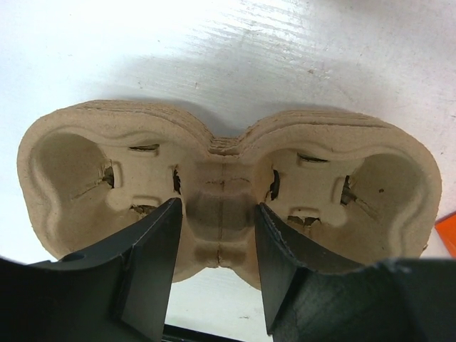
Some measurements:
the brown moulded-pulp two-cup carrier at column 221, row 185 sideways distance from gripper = 0.1 in right
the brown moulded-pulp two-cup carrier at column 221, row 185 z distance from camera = 5.3 in
